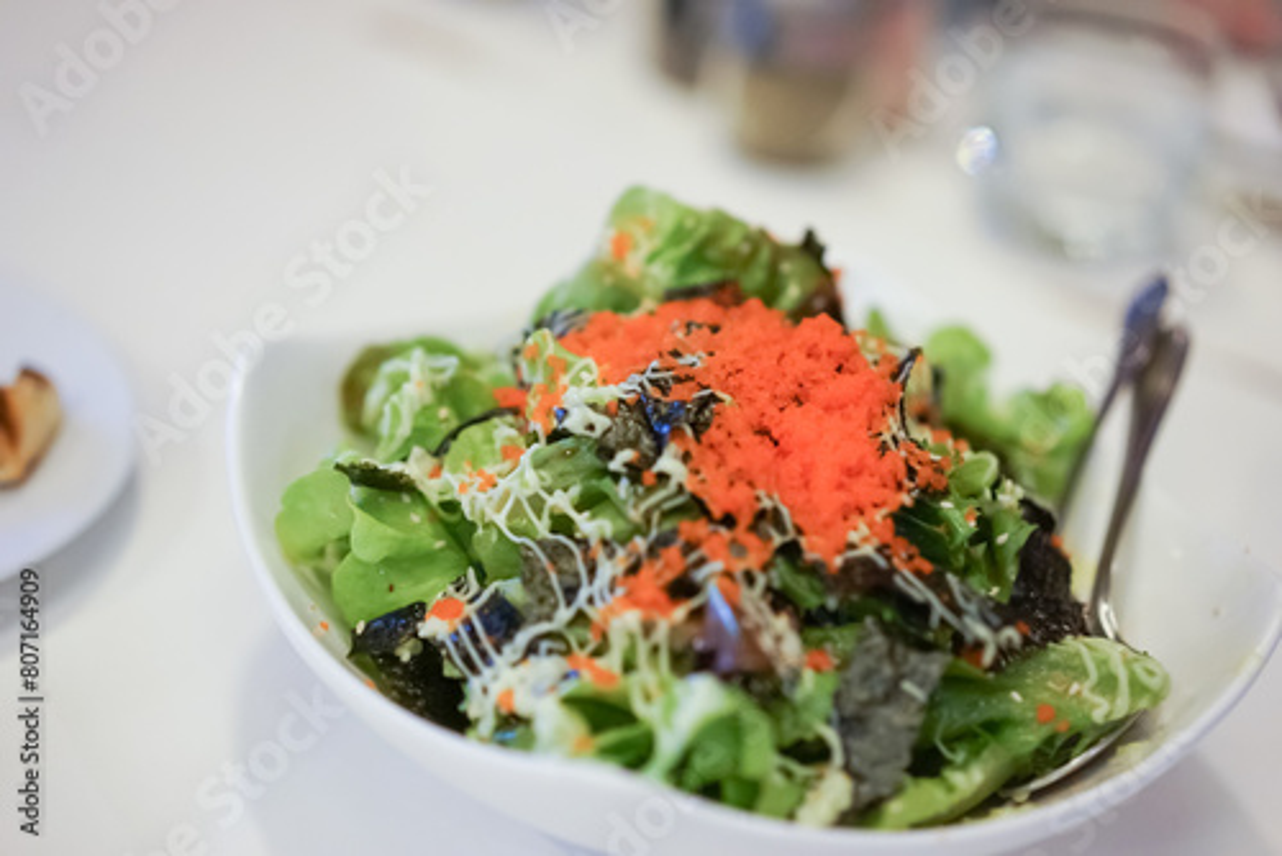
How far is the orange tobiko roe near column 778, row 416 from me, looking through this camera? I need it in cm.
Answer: 34.6
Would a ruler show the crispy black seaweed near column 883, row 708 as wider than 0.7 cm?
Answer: yes
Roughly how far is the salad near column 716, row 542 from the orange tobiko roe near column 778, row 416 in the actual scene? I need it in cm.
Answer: 3.7
